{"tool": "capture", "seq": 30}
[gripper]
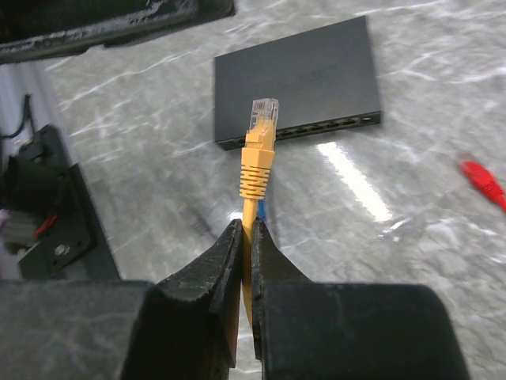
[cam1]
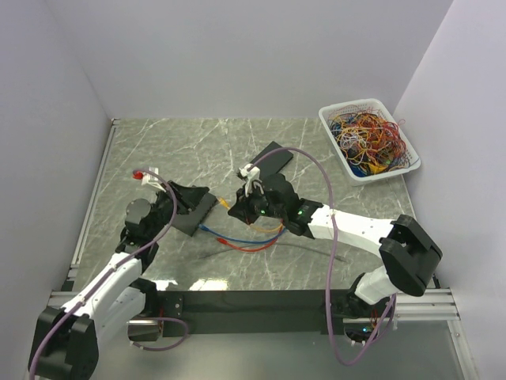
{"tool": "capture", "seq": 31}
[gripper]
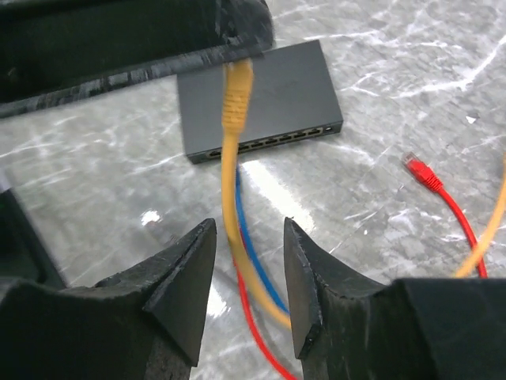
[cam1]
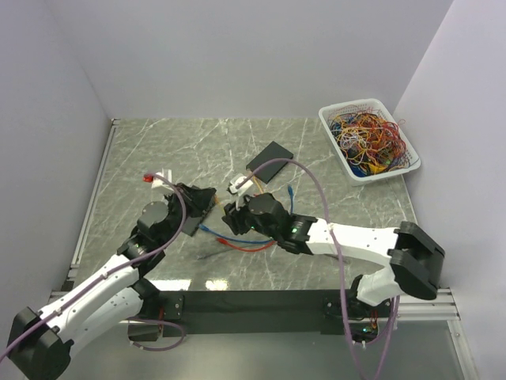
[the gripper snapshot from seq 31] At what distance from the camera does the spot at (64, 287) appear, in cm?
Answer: ~30.6 centimeters
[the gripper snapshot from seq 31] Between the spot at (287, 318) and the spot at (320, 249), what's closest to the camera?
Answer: the spot at (320, 249)
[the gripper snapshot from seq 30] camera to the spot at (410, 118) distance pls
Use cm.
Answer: ~27.4 centimeters
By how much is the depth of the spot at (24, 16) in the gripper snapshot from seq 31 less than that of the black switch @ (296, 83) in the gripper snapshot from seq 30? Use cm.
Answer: 21.6 centimeters
